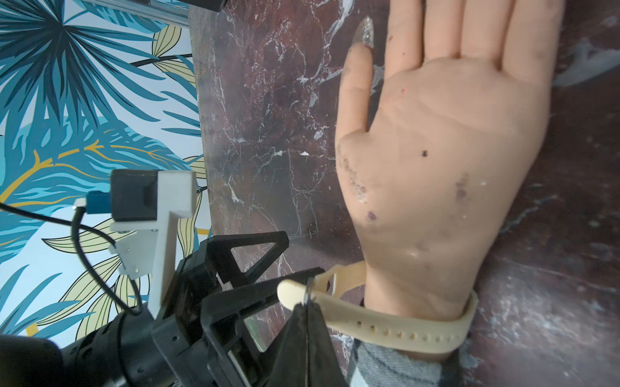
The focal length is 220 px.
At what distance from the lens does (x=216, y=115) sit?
465mm

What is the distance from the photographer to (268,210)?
311mm

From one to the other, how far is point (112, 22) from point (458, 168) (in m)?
0.807

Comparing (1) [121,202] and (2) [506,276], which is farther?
(1) [121,202]

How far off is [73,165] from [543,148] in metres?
0.756

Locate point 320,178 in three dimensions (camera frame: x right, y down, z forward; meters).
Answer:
(0.015, -0.011, 0.210)

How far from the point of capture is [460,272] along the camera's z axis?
3.56 inches

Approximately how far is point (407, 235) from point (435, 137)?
0.041 m

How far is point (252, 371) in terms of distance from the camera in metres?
0.124

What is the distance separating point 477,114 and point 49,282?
30.57 inches

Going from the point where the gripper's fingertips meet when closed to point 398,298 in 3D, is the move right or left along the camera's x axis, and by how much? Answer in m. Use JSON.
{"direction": "right", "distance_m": 0.044}

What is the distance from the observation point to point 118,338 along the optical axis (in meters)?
0.142

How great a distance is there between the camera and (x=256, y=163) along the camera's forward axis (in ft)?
1.062

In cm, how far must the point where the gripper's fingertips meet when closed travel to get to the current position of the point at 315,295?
0.8

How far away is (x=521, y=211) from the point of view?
0.325 feet

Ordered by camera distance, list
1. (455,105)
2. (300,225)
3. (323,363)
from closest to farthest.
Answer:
(323,363) → (455,105) → (300,225)

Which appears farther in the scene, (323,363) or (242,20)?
(242,20)

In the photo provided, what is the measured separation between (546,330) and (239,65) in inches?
15.65

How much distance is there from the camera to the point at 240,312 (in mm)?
120

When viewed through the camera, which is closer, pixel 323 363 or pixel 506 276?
pixel 323 363

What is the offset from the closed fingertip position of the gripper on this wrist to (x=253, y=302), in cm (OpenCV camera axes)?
(-3.0, 0.9, 2.9)

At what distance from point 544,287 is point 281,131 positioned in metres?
0.236

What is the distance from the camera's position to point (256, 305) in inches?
4.90

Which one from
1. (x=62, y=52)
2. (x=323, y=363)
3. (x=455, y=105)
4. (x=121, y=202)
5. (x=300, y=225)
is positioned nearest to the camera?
(x=323, y=363)

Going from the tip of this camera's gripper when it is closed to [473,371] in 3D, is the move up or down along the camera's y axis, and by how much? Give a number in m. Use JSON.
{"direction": "down", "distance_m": 0.044}

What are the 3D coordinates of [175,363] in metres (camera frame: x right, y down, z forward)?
(-0.073, 0.091, 0.122)

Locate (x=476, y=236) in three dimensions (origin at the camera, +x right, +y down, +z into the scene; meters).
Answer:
(0.068, 0.017, 0.086)
